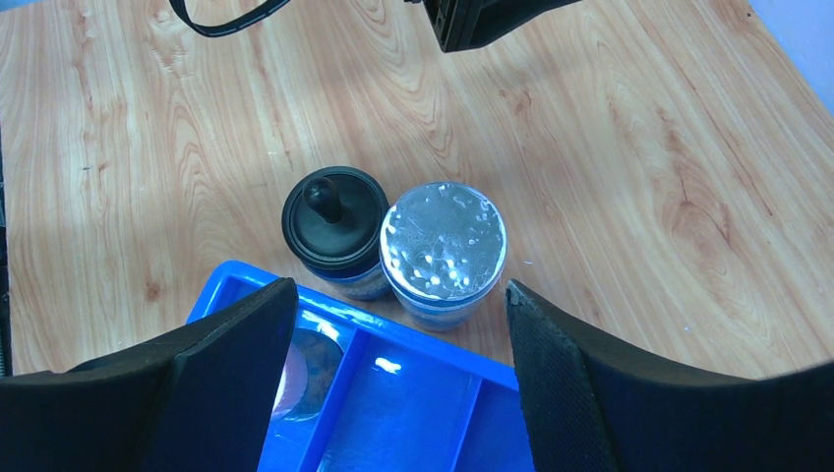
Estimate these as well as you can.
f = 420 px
> am I lined up on the cap at (337, 202) to within 3cm
No
> Which way should the end effector shift to line up with the blue tray at (421, 413), left or right?
right
> How far do I shift left or right to line up with the shiny grey lid at (444, 233) (cm)? Positive means left.
-1.9
> Along the gripper's forward direction, how far do the fingertips have left to the cap at (337, 202) (cm)?
6.8
